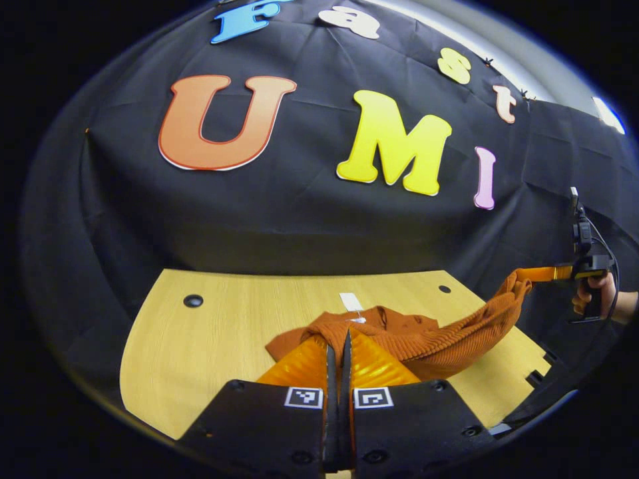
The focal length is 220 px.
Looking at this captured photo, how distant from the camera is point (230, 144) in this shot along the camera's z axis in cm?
41.2

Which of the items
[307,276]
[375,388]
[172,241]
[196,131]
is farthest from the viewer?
[307,276]

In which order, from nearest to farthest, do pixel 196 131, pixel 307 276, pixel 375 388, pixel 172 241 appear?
pixel 375 388 < pixel 196 131 < pixel 172 241 < pixel 307 276

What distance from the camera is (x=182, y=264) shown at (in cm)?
53.8

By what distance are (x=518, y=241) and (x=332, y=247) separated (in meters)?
0.99

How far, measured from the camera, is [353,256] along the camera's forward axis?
64.2cm

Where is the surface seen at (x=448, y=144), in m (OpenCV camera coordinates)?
(0.407, -0.359, 0.531)

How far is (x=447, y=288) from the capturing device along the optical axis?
704mm

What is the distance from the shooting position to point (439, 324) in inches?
19.68

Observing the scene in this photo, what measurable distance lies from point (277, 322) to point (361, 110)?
62.3cm

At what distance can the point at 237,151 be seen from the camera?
0.42 meters

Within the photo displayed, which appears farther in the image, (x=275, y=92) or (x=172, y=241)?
(x=172, y=241)

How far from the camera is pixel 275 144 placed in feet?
1.45

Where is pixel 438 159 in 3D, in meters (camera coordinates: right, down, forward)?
(0.365, -0.290, 0.546)

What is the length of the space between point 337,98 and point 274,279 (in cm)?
58.8

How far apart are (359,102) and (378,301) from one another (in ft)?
2.09

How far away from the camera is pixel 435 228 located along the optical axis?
0.65 metres

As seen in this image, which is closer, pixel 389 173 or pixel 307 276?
pixel 389 173

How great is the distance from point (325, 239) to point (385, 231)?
18.5 cm

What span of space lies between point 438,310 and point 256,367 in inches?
22.11

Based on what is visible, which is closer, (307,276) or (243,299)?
(243,299)

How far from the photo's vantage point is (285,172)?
1.556 feet

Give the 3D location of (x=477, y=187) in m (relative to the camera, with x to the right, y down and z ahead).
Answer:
(0.587, -0.229, 0.619)
